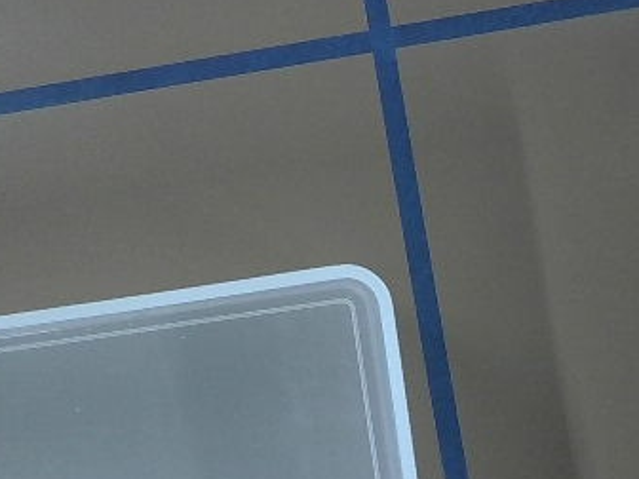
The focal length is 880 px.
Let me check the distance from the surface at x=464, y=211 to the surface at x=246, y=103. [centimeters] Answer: About 10.8 cm
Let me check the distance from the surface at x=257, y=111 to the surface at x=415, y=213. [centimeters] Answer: About 8.3 cm
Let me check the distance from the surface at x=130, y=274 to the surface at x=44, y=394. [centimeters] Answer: About 6.3 cm
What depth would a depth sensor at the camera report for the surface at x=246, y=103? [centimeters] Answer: About 39.1 cm
